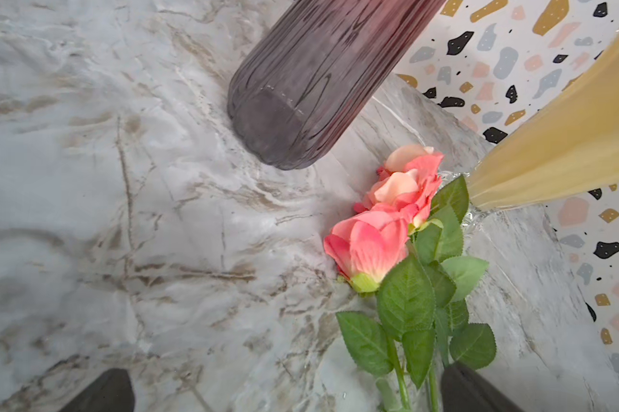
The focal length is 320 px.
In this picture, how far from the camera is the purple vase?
As far as I can tell, the purple vase is 22.5 cm from the camera.

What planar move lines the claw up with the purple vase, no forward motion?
Depth aside, aligning with the purple vase needs a move of 1.6 cm to the right and 5.8 cm up.

